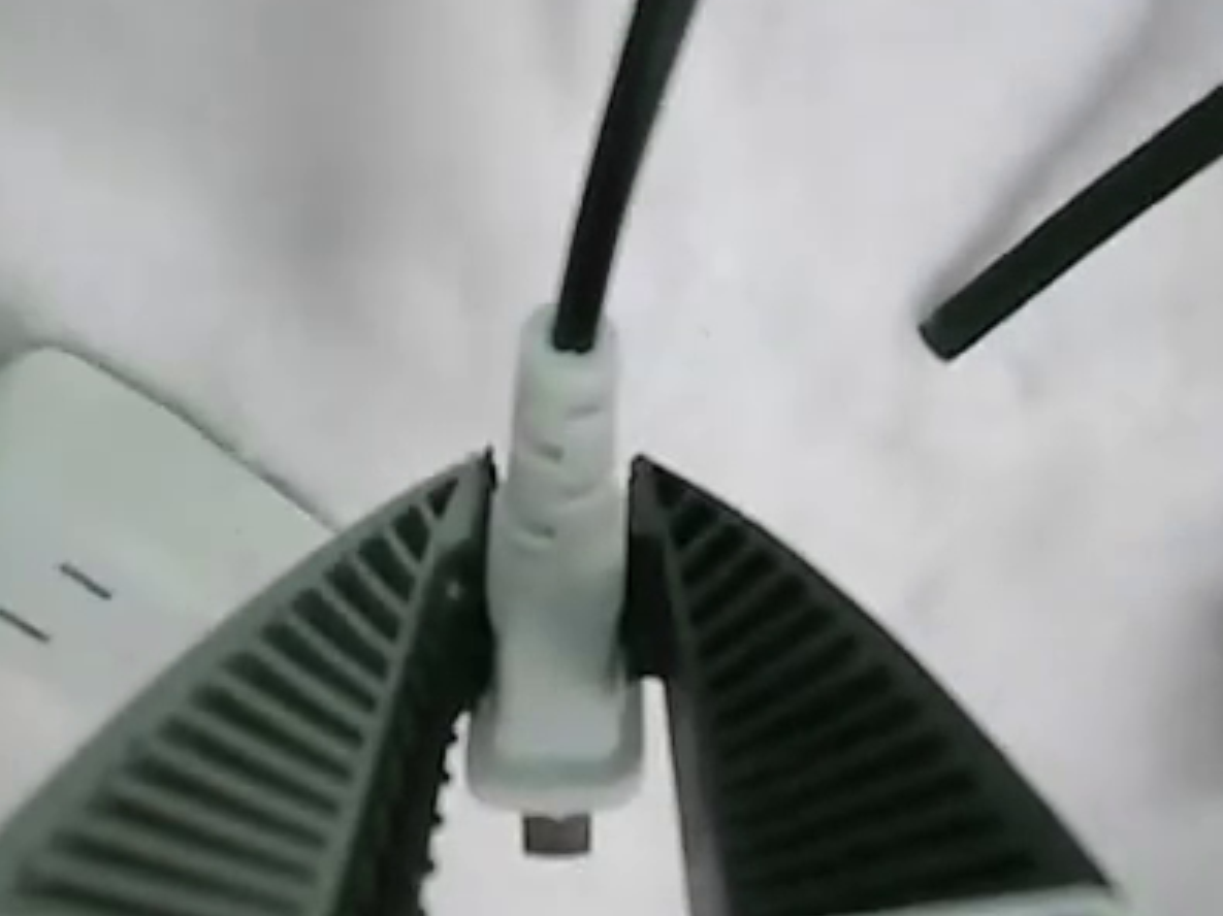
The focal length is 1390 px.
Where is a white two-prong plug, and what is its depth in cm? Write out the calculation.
Location: (552, 629)
Edges: (548, 811), (589, 355)
Apparent size = √((589 - 548)² + (811 - 355)²) = 458 px
True size ≈ 3.8 cm
Distance = focal length × true size / apparent size = 1390 × 3.8 / 458 = 11.5 cm
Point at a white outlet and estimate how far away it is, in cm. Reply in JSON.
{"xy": [66, 549], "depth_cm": 15.5}
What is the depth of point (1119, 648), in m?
0.184
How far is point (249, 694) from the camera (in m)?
0.095
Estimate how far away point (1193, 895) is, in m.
0.217
